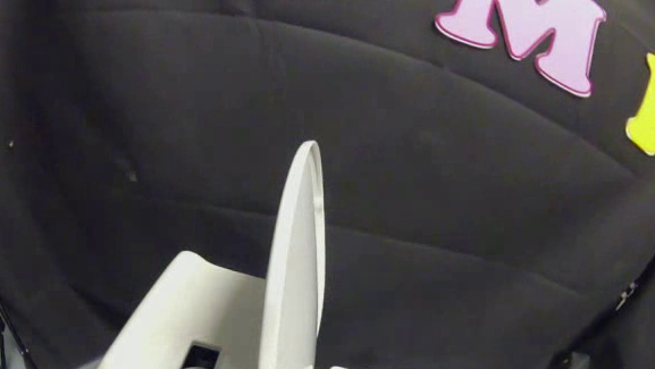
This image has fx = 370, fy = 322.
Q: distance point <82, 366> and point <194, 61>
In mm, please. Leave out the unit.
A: 1288
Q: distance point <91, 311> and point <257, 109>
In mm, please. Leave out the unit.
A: 931
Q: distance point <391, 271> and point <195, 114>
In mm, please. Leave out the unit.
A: 542
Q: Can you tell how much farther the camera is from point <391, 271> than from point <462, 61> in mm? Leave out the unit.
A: 138
